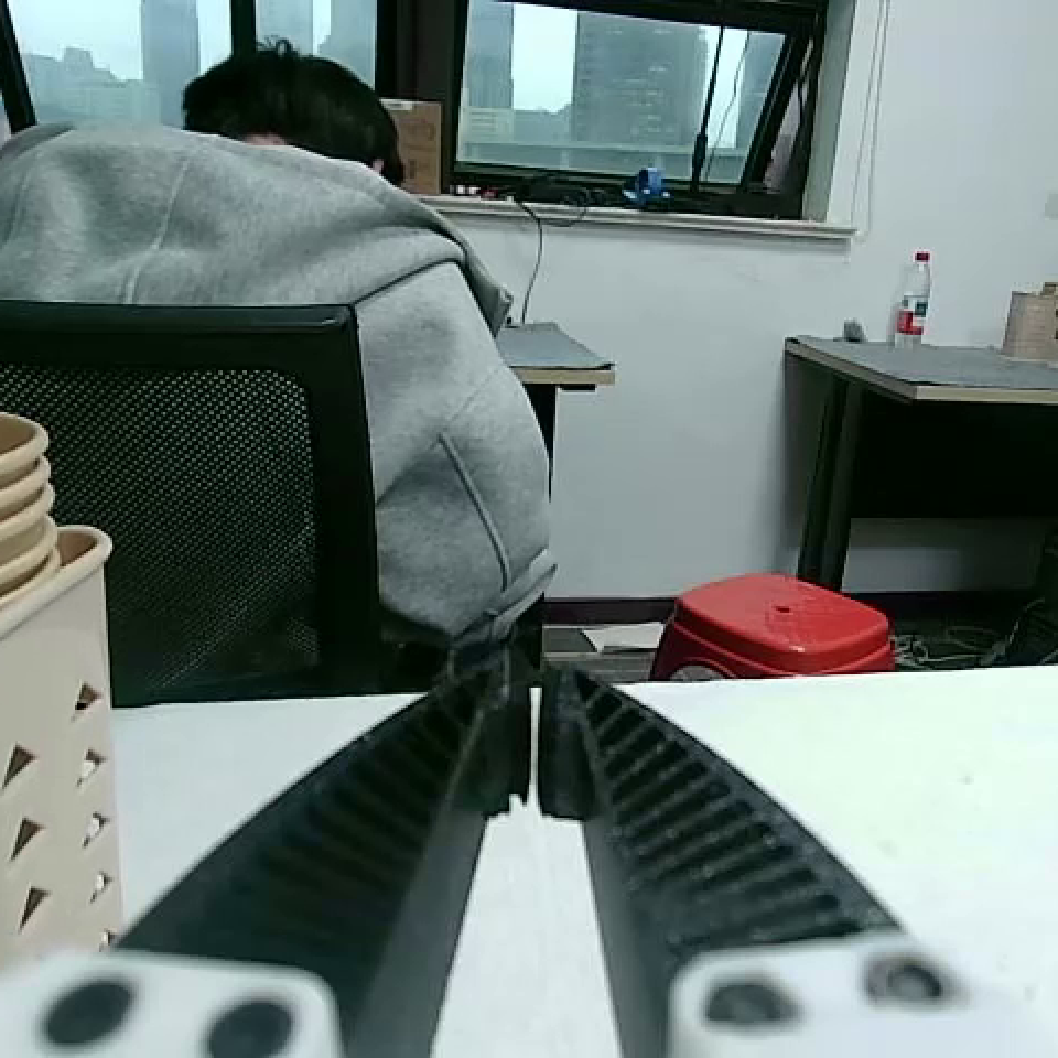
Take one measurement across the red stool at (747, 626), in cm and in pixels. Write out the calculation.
Actual size ~ 23.6 cm
Opposite edges: (667, 629), (890, 623)
Size in the image = sqrt((890 - 667)**2 + (629 - 623)**2) = 223 px
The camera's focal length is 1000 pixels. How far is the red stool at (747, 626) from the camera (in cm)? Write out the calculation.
Depth = focal length * actual size / size in the image = 1000 * 23.6 / 223 = 105.8 cm
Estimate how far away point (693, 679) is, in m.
1.08
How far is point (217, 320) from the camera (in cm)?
43.8
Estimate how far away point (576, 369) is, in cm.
121.4
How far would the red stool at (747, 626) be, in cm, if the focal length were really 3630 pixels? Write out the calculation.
Depth = focal length * actual size / size in the image = 3630 * 23.6 / 223 = 384.2 cm
